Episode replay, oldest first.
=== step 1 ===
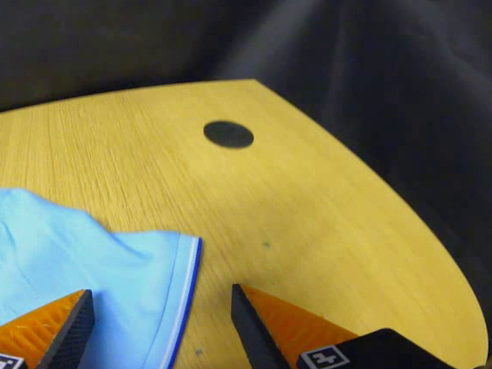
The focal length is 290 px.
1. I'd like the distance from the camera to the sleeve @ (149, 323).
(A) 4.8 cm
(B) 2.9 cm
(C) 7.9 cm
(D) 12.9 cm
D
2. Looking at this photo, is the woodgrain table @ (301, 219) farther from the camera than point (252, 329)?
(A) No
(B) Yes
B
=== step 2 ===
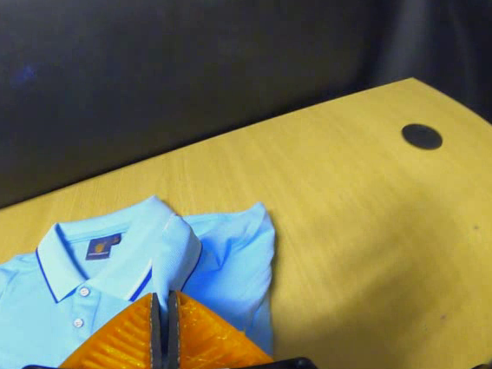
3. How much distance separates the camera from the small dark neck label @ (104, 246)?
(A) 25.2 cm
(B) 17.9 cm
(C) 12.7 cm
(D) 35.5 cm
A
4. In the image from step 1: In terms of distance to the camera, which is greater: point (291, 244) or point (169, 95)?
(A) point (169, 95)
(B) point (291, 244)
A
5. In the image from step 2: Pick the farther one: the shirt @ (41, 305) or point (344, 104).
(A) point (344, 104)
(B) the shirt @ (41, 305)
A
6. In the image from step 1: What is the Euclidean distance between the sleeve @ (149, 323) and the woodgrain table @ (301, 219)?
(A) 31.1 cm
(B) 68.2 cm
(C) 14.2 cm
C
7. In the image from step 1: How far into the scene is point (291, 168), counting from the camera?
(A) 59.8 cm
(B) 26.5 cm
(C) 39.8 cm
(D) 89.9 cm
B
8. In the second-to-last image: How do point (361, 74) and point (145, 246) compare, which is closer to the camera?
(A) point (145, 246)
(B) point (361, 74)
A
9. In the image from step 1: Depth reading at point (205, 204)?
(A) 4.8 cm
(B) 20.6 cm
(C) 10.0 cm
B
